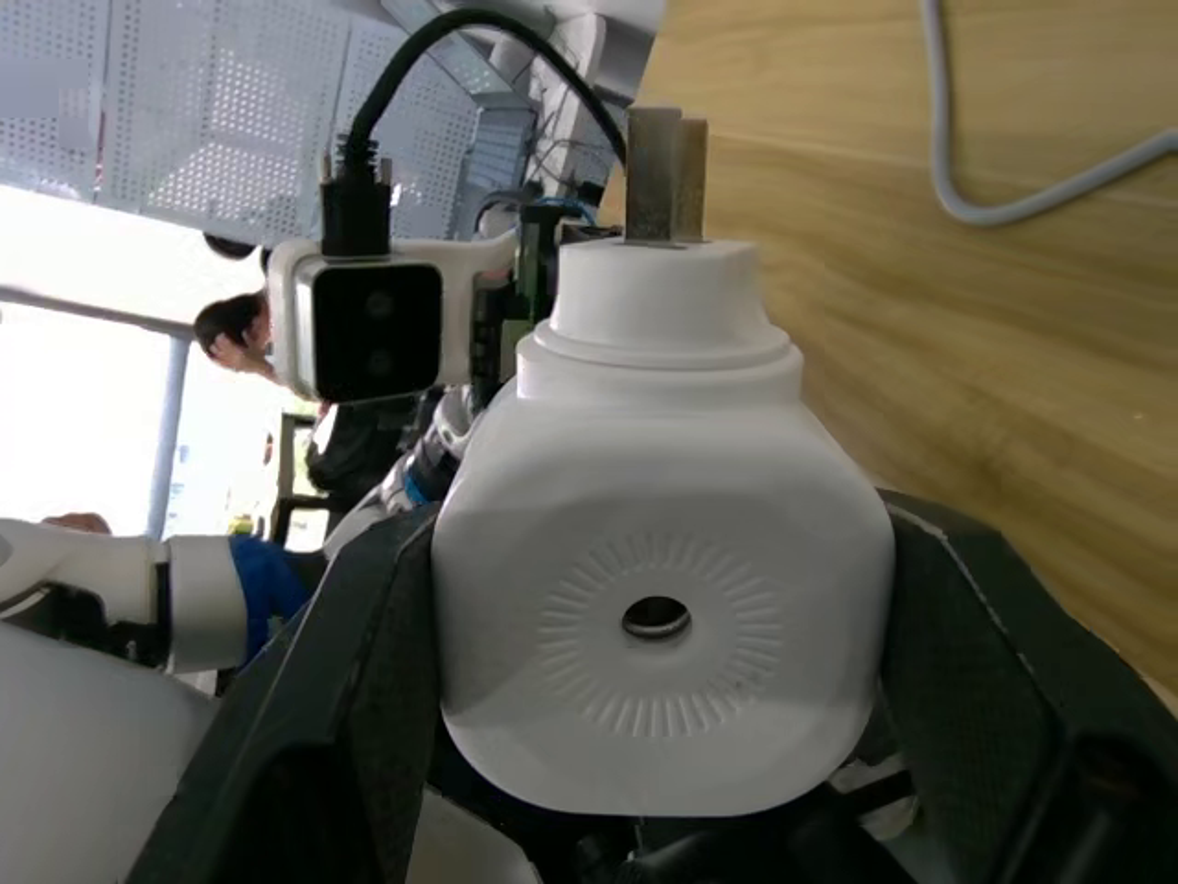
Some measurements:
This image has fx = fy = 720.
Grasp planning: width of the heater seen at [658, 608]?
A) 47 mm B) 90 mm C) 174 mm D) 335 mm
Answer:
A)
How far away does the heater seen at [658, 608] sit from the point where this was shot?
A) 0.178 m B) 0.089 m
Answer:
B)
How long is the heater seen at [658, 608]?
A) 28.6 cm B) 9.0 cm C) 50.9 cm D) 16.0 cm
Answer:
B)
